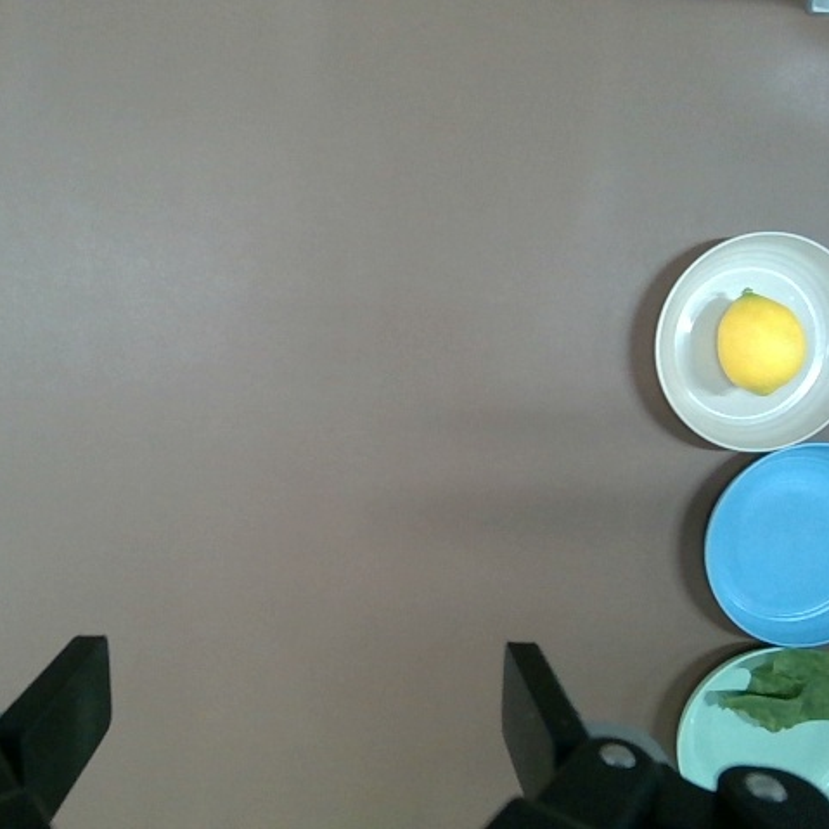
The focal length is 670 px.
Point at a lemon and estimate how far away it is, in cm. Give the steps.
Location: (762, 336)
Edge pixels: (739, 386), (780, 304)
Size in the image = √((780 − 739)² + (386 − 304)²) = 92 px
True size ≈ 7.5 cm
Distance from the camera = focal length × true size / size in the image = 670 × 7.5 / 92 = 54.6 cm
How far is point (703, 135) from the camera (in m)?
0.600
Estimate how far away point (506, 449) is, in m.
0.626
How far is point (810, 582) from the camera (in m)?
0.646
